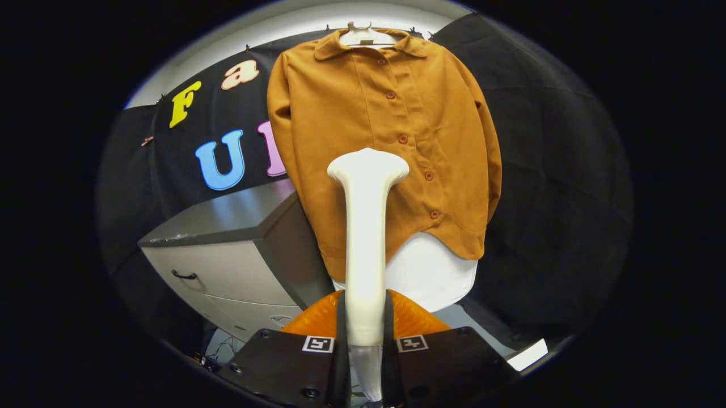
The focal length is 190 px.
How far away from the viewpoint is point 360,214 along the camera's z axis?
14.9 cm

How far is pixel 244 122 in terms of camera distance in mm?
639

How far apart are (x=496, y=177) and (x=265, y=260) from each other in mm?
470

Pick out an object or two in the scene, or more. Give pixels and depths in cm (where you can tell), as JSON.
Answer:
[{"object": "white plastic hanger", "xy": [363, 37]}, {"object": "grey metal drawer cabinet", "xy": [232, 260], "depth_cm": 20.5}, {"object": "mustard-brown button-front shirt", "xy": [363, 113], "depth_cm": 27.3}, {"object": "white long-necked garment steamer", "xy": [366, 226], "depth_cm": 14.4}, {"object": "white panel", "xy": [431, 272], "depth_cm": 36.5}, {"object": "black cloth booth wall", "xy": [556, 170]}]

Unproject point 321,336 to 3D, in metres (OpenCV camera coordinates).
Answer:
(-0.022, 0.070, 0.068)

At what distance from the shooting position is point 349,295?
12.0cm

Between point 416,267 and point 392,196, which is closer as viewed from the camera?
point 392,196

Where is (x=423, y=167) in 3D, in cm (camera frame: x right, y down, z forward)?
(9.9, -8.8, 30.4)

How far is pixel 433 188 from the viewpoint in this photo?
31.5cm

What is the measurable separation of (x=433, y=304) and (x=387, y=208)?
307mm

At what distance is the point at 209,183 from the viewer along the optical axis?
27.19 inches

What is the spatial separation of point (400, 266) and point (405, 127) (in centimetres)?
30.1

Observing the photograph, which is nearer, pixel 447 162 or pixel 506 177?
pixel 447 162

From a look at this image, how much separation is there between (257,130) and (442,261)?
36.52 inches

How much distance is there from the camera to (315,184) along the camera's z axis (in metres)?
0.29

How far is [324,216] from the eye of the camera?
1.006ft

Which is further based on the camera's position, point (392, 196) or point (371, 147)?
point (392, 196)

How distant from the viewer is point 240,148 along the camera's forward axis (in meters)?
0.68
